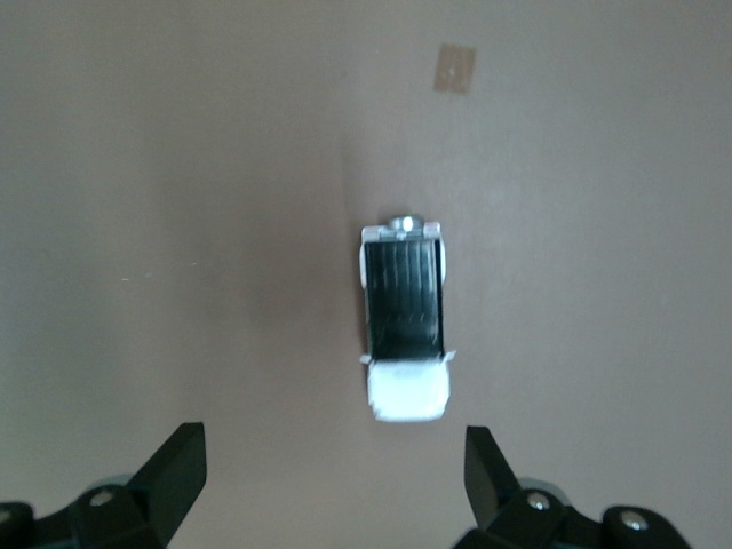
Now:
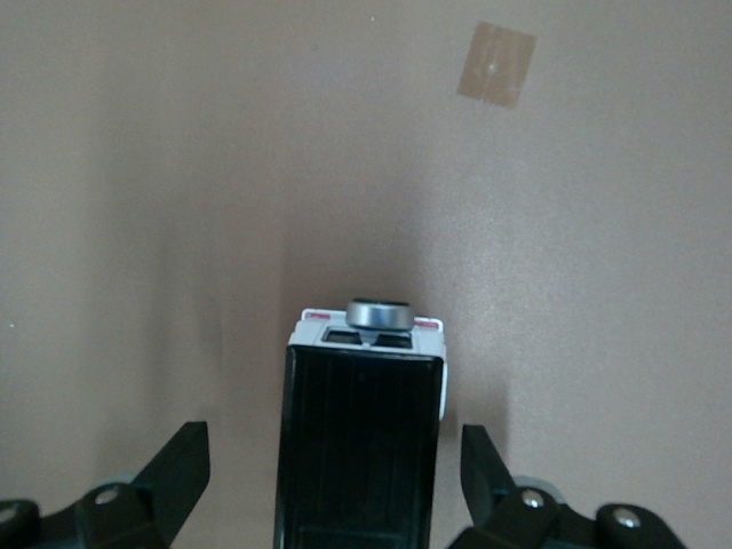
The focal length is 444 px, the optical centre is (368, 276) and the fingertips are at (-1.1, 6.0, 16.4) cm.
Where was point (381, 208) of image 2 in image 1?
[397, 165]
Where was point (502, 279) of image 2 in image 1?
[471, 198]
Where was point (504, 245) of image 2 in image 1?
[471, 177]
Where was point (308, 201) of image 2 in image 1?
[354, 167]
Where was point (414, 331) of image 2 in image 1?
[424, 230]
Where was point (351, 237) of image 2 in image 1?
[382, 185]
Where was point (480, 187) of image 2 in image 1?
[453, 145]
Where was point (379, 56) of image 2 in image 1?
[383, 73]
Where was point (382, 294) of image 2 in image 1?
[405, 213]
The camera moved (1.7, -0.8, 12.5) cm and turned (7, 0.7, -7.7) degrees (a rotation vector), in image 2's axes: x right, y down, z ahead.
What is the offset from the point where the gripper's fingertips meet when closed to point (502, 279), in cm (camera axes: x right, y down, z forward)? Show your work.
In image 1: (471, 198)
Lens distortion: small
Without the rotation = (471, 198) rotated by (-7, -0.7, 7.7) degrees = (470, 267)
Shift in x = 470 - 502 = -32 px
Pixels from centre = 470 - 368 = 102 px
Depth = (focal length * move right - pixels from centre * move ahead) / shift = (444 * 1.7 - 102 * 12.5) / (-32) = (754.8 - 1275) / (-32) = -520.2 / (-32) = 16.3 cm
Right of the camera = (x - centre x) * depth / focal length = (502 - 368) * 16.3 / 444 = 4.9 cm
Down from the camera = (y - centre y) * depth / focal length = (279 - 276) * 16.3 / 444 = 0.1 cm
Offset = (right, down, depth) - fingertips = (4.9, 0.1, 16.3) - (-1.1, 6.0, 16.4) = (6.0, -5.9, -0.1) cm
Would closing now pinch that exact spot? no
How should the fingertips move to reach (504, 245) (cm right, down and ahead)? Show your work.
In image 1: (471, 177)
Lens distortion: small
Without the rotation = (471, 177) rotated by (-7, -0.7, 7.7) degrees = (472, 247)
Shift in x = 472 - 504 = -32 px
Pixels from centre = 472 - 368 = 104 px
Depth = (focal length * move right - pixels from centre * move ahead) / shift = (444 * 1.7 - 104 * 12.5) / (-32) = (754.8 - 1300) / (-32) = -545.2 / (-32) = 17.0 cm
Right of the camera = (x - centre x) * depth / focal length = (504 - 368) * 17.0 / 444 = 5.2 cm
Down from the camera = (y - centre y) * depth / focal length = (245 - 276) * 17.0 / 444 = -1.2 cm
Offset = (right, down, depth) - fingertips = (5.2, -1.2, 17.0) - (-1.1, 6.0, 16.4) = (6.3, -7.2, 0.6) cm
Would closing now pinch that exact spot? no
